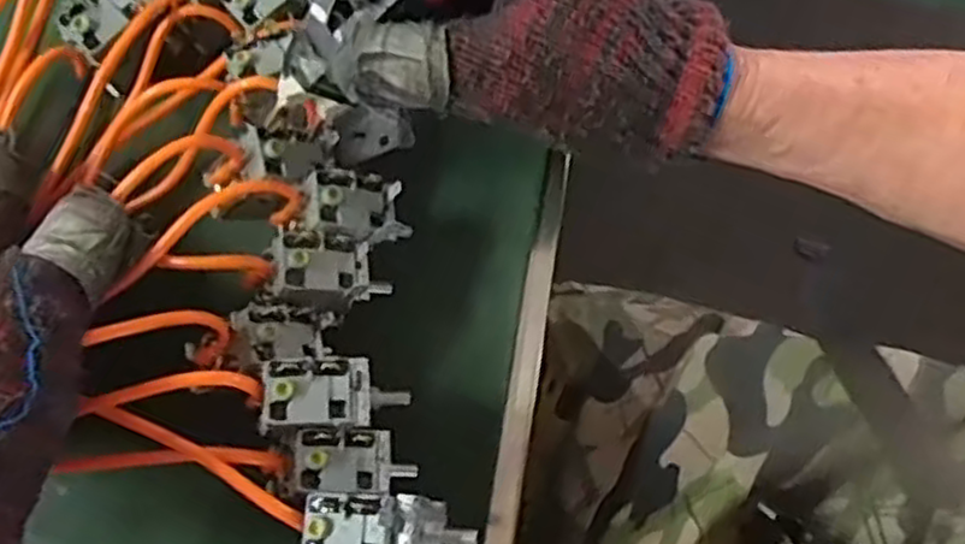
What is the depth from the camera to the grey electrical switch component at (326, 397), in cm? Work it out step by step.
Opposite edges: (262, 402), (411, 396)
True span parallel to the image plane ≈ 5.5 cm
Span in pixels = √((411 − 262)² + (402 − 396)²) = 149 px
Focal length ≈ 850 px
Depth = focal length × true span / span in pixels = 850 × 5.5 / 149 = 31.4 cm
